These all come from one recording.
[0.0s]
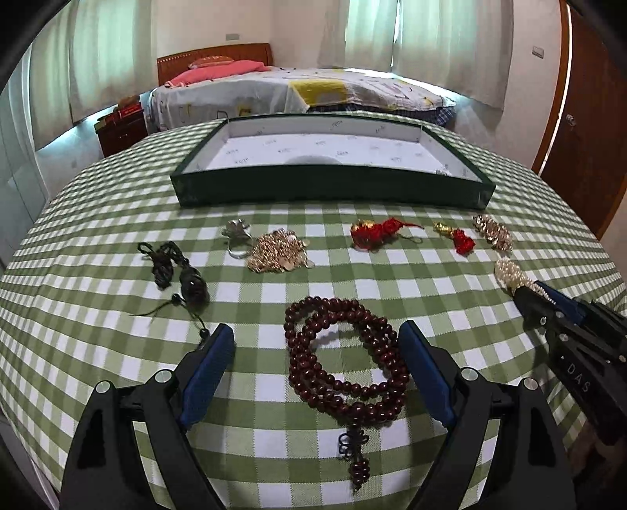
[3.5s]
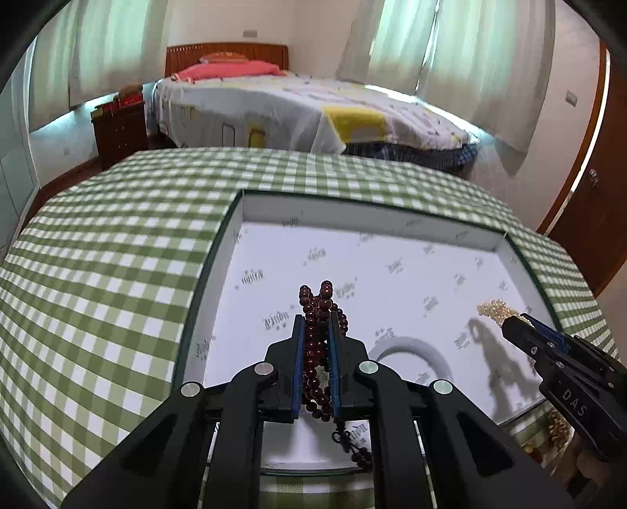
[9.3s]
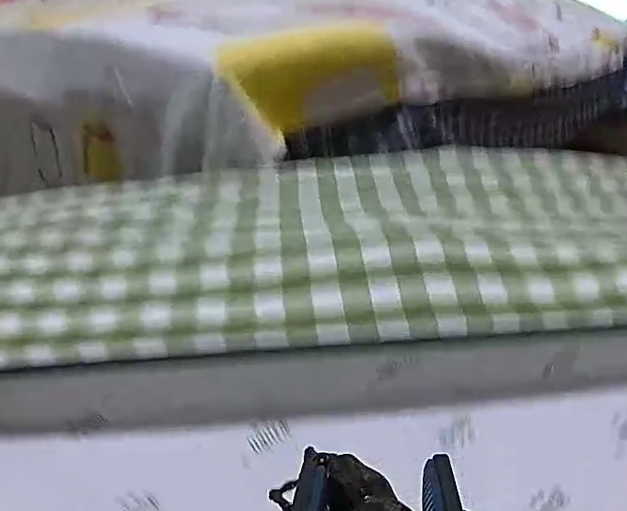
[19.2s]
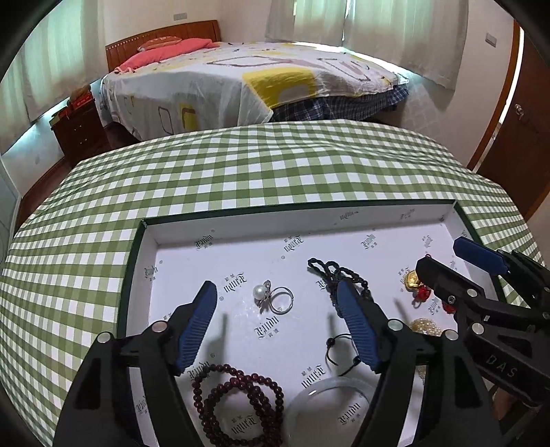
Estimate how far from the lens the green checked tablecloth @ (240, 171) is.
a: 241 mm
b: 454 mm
a
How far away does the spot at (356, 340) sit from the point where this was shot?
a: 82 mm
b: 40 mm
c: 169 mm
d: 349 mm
a
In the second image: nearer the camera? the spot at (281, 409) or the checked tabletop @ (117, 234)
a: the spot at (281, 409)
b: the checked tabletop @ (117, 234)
a
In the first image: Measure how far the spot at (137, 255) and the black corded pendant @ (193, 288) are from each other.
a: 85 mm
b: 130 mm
a
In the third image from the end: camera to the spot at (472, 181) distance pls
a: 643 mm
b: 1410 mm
b
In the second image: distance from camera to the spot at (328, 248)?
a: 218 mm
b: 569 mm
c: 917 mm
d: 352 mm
a
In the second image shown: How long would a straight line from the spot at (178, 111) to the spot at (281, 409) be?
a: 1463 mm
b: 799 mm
a
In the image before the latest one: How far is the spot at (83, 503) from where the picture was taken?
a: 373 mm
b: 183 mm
b
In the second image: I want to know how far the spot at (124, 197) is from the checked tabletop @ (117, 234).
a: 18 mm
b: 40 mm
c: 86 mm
c
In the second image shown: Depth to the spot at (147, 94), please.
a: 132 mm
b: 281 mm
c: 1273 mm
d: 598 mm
c
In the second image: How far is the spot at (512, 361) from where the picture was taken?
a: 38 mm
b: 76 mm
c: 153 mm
c
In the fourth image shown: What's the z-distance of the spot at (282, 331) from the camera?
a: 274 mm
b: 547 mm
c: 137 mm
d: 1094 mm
c
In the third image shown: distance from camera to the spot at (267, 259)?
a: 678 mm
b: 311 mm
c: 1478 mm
b
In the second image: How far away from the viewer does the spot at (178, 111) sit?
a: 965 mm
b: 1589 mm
a
